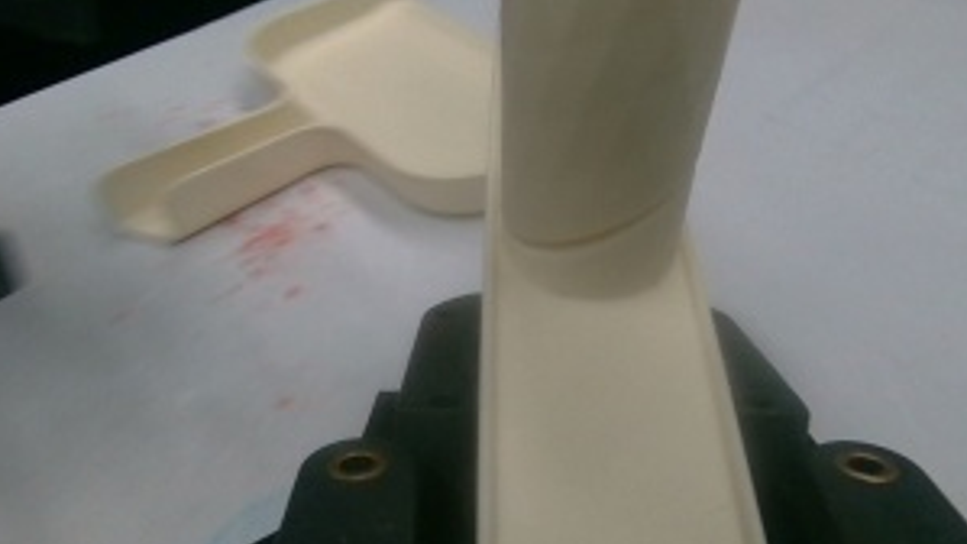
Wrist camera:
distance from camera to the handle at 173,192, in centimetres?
24.3 centimetres.

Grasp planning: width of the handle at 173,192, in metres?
0.030 metres.

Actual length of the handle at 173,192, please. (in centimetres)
8.2 centimetres.

